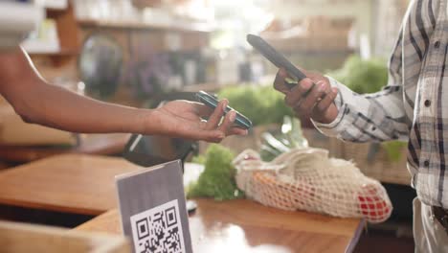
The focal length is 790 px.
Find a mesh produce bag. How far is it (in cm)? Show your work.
Position in the image: (312, 184)
Edges: (235, 167), (389, 201)
Size in pixels = √((389 − 235)² + (201 − 167)²) = 158 px
Real size ≈ 37.0 cm
Distance = focal length × real size ÷ size in pixels = 790 × 37.0 ÷ 158 = 185.0 cm
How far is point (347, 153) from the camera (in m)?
2.591
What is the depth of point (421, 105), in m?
1.681
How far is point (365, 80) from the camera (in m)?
2.646
